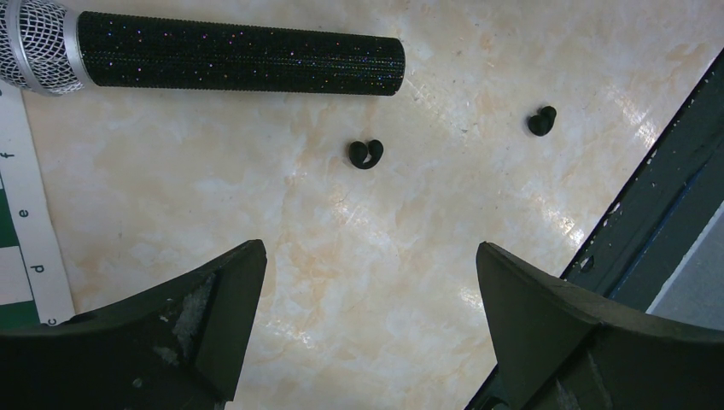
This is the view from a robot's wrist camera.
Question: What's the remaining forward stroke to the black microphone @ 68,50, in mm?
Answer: Approx. 100mm

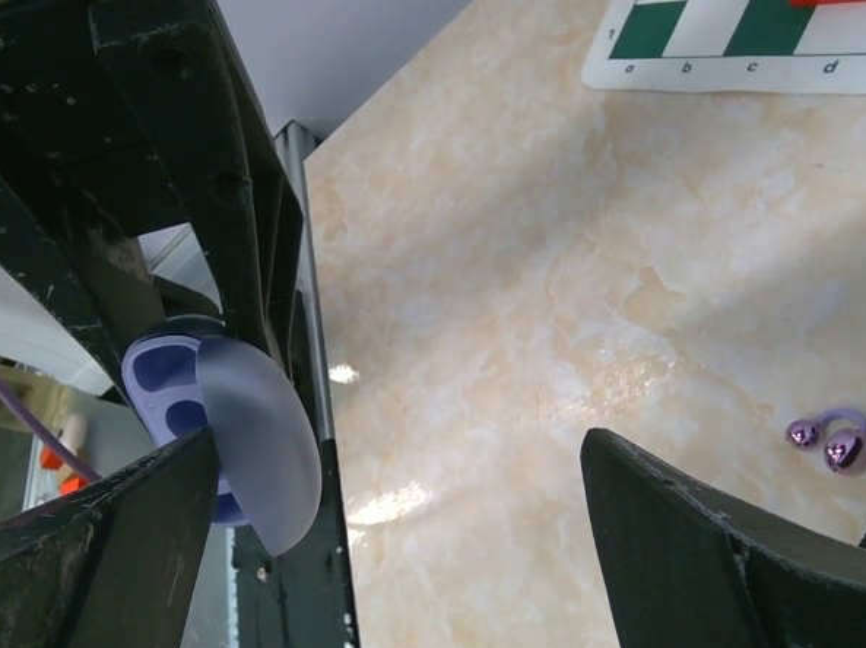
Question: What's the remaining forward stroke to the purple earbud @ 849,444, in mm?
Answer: Approx. 49mm

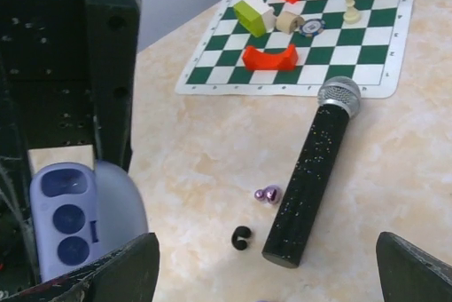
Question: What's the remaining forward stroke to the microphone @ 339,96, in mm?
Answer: Approx. 278mm

